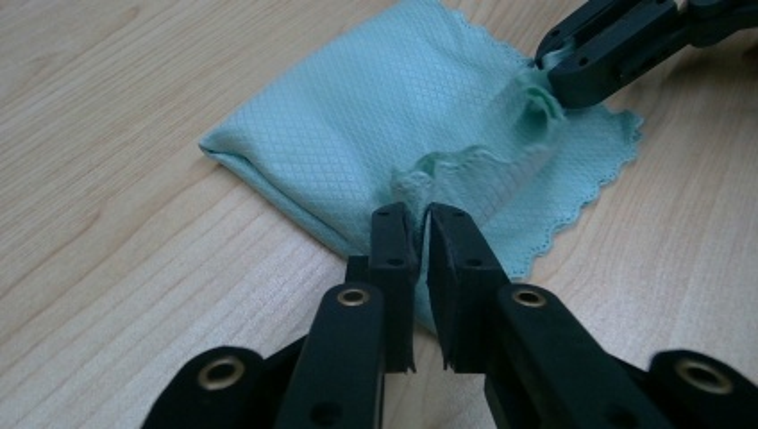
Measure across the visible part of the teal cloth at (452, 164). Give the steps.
Physical size ≈ 11.7 cm
Edges: (291, 70), (561, 228)
Apparent size = √((561 - 291)² + (228 - 70)²) = 313 px
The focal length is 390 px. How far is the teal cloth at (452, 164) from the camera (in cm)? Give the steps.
Depth = focal length × physical size / apparent size = 390 × 11.7 / 313 = 14.6 cm
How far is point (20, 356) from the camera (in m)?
0.112
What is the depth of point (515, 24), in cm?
19.5
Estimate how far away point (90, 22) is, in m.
0.193
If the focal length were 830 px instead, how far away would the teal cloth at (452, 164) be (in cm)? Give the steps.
Depth = focal length × physical size / apparent size = 830 × 11.7 / 313 = 31.0 cm
